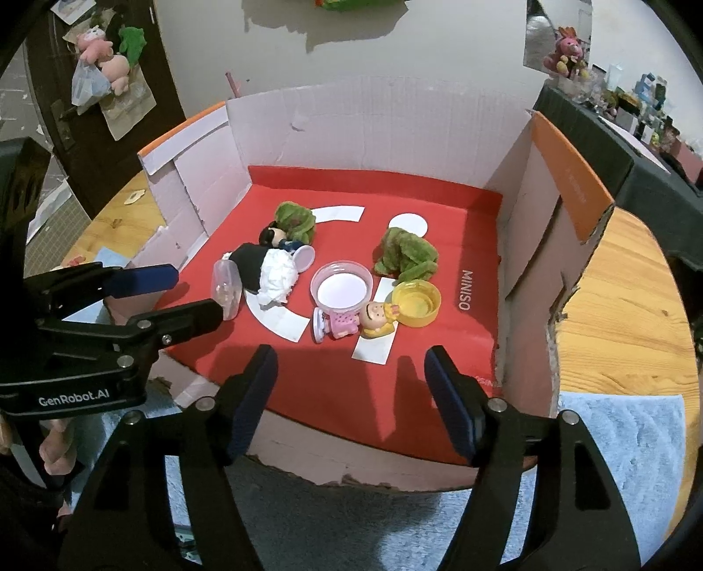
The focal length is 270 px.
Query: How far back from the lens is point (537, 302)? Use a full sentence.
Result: The camera is separated from point (537, 302) by 0.118 m.
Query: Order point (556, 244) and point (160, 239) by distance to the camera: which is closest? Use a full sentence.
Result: Of point (160, 239) and point (556, 244), the one nearer the lens is point (556, 244).
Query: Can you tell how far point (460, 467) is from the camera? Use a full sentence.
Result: The distance from the camera to point (460, 467) is 0.099 m.
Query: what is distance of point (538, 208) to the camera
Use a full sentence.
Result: The distance from the camera to point (538, 208) is 0.132 m.
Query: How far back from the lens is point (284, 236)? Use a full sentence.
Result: In camera coordinates, point (284, 236) has a depth of 0.199 m.
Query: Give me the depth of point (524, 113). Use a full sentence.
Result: The distance from the camera to point (524, 113) is 0.132 m.
